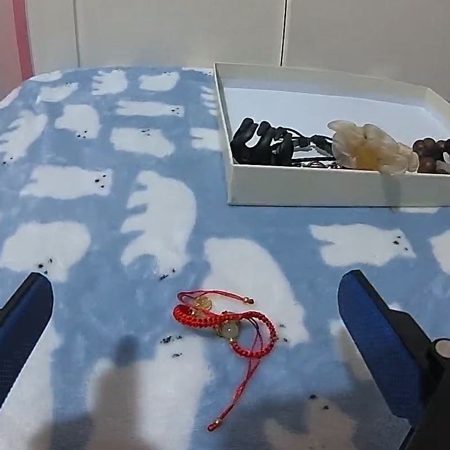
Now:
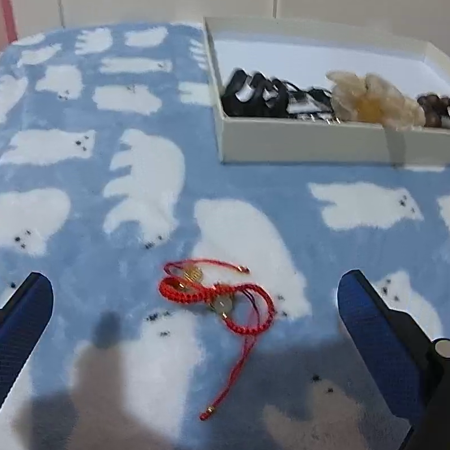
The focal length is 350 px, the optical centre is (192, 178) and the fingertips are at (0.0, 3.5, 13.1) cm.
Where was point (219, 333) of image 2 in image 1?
[226, 355]
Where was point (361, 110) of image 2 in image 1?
[359, 158]
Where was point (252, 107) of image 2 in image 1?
[259, 154]
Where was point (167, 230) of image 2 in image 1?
[179, 264]
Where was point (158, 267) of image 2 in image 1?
[172, 295]
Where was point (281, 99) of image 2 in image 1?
[286, 146]
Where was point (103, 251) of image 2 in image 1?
[121, 281]
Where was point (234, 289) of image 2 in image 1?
[240, 316]
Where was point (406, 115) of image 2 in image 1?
[401, 161]
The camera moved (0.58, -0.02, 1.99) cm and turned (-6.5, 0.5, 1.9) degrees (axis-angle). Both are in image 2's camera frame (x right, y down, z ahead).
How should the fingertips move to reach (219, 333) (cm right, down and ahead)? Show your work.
Match in image 1: (226, 355)
Lens distortion: too large to triangulate
Estimated depth ≈ 14.0 cm
Right of the camera ≈ 1.2 cm
Down from the camera ≈ 6.7 cm
From the fingertips = (right, down, depth) - fingertips = (1.2, 6.7, 14.0) - (0.0, 3.5, 13.1) = (1.2, 3.2, 0.9) cm
Would closing now pinch that exact spot? no
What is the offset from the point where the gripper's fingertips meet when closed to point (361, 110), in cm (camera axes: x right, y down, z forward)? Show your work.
Match in image 1: (359, 158)
Lens distortion: too large to triangulate
Estimated depth ≈ 21.3 cm
Right of the camera ≈ 11.4 cm
Down from the camera ≈ -4.6 cm
From the fingertips = (right, down, depth) - fingertips = (11.4, -4.6, 21.3) - (0.0, 3.5, 13.1) = (11.4, -8.1, 8.2) cm
Would closing now pinch that exact spot? no
